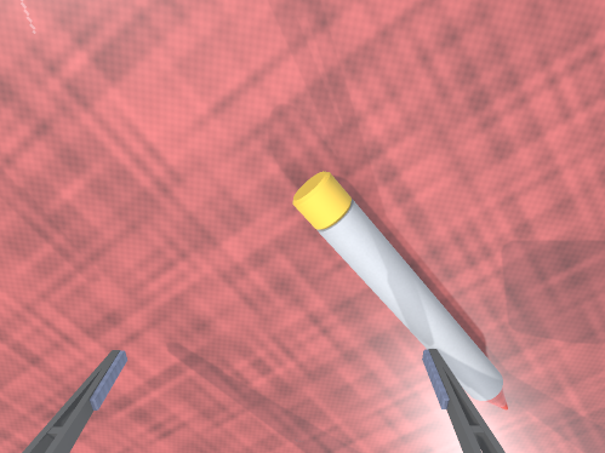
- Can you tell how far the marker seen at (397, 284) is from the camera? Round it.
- about 11 centimeters
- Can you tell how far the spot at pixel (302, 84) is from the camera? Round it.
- about 10 centimeters
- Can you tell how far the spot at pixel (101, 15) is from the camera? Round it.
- about 9 centimeters
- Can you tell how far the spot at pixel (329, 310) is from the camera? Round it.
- about 13 centimeters
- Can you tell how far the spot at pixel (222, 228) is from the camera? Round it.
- about 11 centimeters
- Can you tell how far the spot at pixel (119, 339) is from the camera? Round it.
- about 13 centimeters
